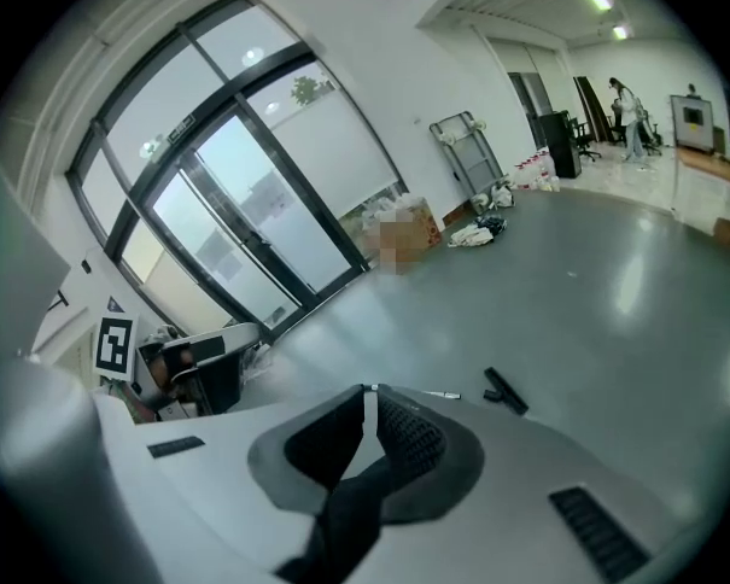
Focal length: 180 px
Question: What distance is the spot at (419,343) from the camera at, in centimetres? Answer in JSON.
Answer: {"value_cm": 106.9}

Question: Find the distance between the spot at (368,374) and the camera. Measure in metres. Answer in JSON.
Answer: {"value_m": 1.107}

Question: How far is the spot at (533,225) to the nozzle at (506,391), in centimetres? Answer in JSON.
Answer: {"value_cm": 147.9}

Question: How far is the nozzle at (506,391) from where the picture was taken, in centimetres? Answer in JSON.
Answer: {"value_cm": 57.8}

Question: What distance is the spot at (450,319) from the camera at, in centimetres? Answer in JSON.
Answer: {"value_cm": 106.5}

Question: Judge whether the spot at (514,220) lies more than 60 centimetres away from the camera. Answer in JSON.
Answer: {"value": true}

